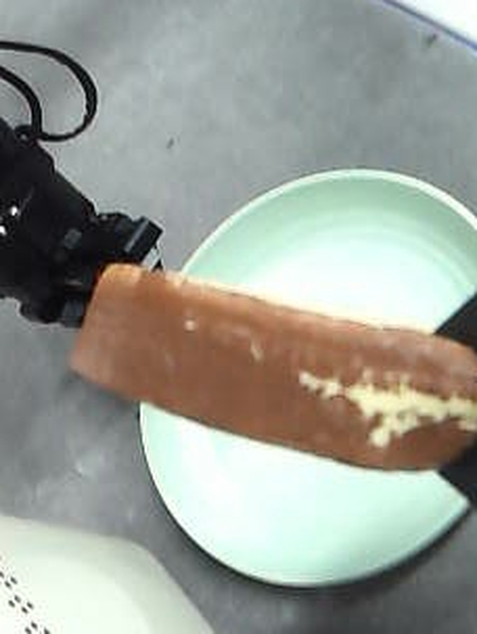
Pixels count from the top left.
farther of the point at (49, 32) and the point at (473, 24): the point at (49, 32)
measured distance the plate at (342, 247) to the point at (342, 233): 0.008 m
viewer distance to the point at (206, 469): 0.493 m
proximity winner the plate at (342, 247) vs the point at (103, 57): the plate at (342, 247)
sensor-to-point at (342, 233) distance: 0.498 m
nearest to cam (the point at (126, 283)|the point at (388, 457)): the point at (388, 457)
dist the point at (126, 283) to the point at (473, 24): 0.415 m
